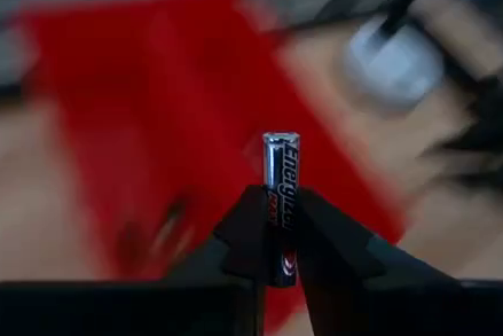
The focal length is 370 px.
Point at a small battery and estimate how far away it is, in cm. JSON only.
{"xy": [280, 141], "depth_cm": 9.3}
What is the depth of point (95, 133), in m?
0.350
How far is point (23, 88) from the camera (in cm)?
34.7
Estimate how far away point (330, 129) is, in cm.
30.8
